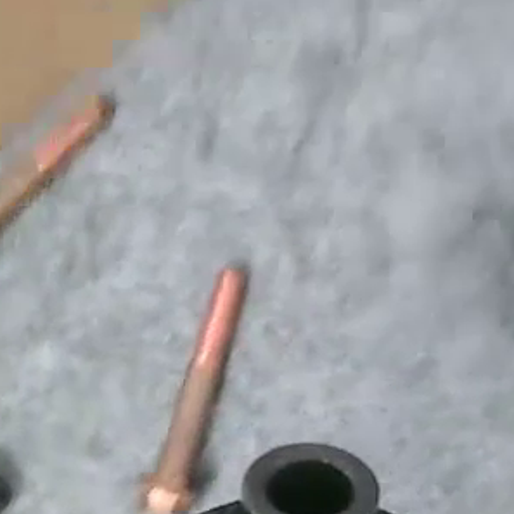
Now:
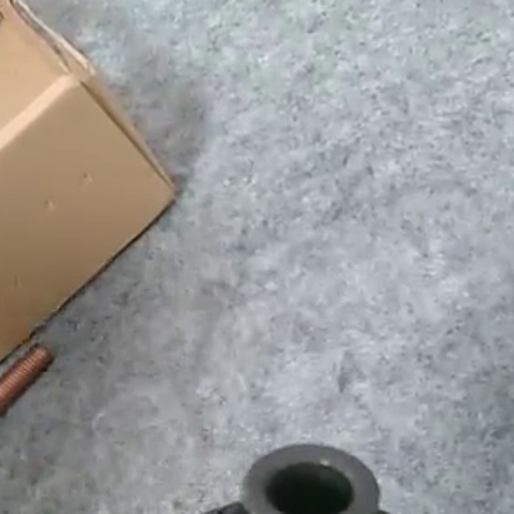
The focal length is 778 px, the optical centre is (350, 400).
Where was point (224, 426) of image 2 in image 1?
[326, 251]
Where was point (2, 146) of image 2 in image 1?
out of view
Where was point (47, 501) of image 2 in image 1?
[114, 302]
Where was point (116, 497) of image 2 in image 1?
[196, 313]
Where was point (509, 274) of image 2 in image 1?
out of view
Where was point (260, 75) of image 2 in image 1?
out of view
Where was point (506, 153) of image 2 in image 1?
out of view
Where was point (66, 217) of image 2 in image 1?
out of view
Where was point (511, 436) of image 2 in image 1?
out of view
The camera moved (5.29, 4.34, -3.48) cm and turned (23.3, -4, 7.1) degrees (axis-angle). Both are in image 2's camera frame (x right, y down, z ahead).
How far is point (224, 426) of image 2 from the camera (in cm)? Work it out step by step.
In image 1: (326, 251)
Lens distortion: small
With the camera's turn undone = (326, 251) rotated by (-23.3, 4, -7.1) degrees = (383, 572)
Disparity in x = 383 - 224 = 159 px
Pixels from centre = 383 - 350 = 33 px
Depth = (focal length * move right - pixels from centre * move ahead) / disparity = (778 * 5.29 - 33 * (-3.48)) / 159 = (4115.62 - (-114.84)) / 159 = 4230.46 / 159 = 26.6 cm
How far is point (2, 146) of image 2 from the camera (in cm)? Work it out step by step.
In image 1: out of view, so can't triangulate
Depth ~ 25.5 cm
